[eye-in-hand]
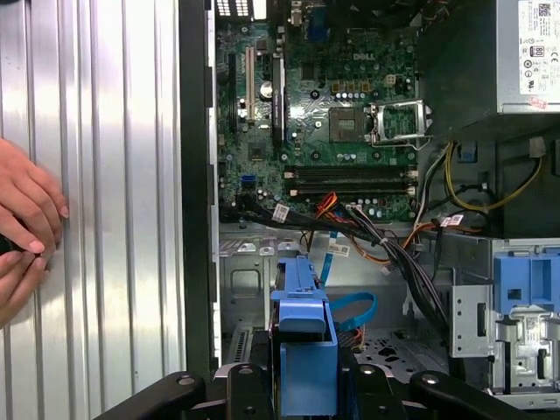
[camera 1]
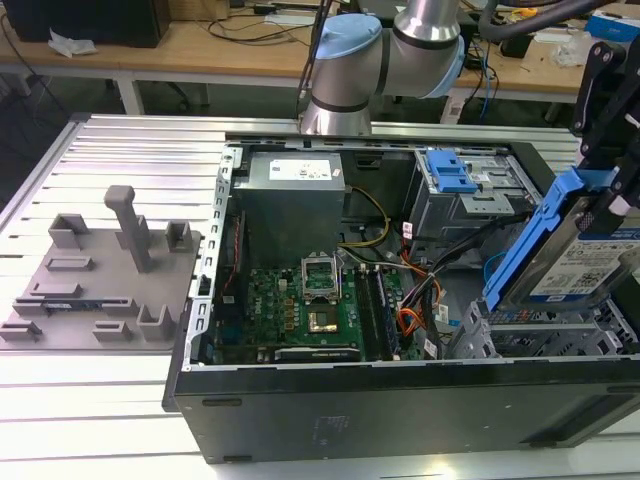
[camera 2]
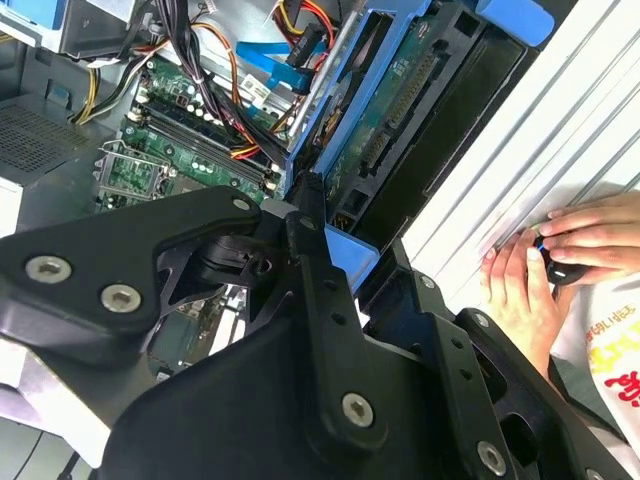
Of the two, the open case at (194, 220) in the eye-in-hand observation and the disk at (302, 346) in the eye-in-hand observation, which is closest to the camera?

disk

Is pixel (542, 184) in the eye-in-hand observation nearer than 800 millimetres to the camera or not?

yes

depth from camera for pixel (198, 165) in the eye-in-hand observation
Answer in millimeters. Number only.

265

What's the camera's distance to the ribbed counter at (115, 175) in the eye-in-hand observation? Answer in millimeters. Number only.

437

